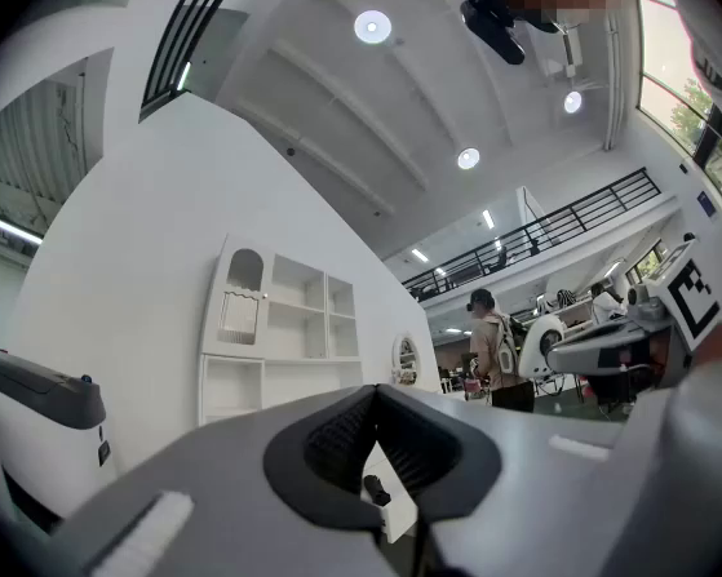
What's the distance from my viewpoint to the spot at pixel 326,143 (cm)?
About 426.5 cm from the camera.
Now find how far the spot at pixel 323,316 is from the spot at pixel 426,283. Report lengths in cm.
About 484.5 cm, straight-line.
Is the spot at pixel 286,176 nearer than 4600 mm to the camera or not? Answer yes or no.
Yes.
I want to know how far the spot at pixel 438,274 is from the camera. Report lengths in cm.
532.8 cm.
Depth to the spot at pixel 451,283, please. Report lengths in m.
Looks like 5.074 m.
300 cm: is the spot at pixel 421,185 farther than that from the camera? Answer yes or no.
Yes.
